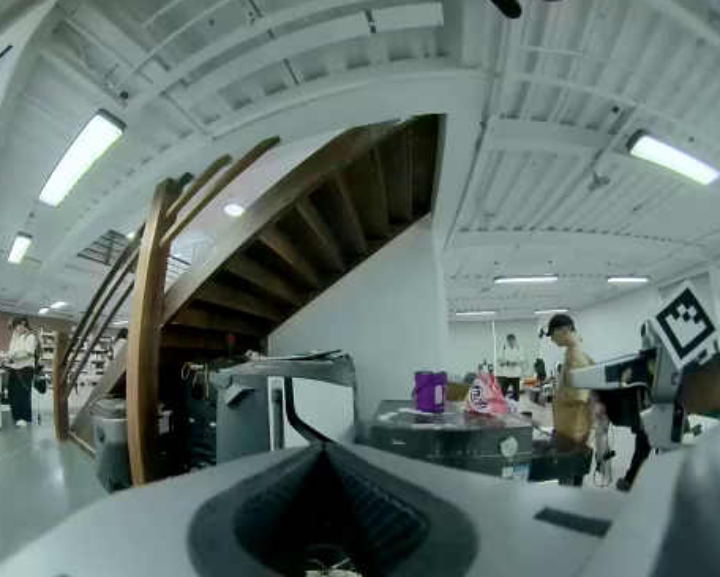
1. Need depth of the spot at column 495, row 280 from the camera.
Depth: 3.70 meters.
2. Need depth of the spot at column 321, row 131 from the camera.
Depth: 1.29 meters.
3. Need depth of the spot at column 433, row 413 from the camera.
Depth: 0.93 meters.
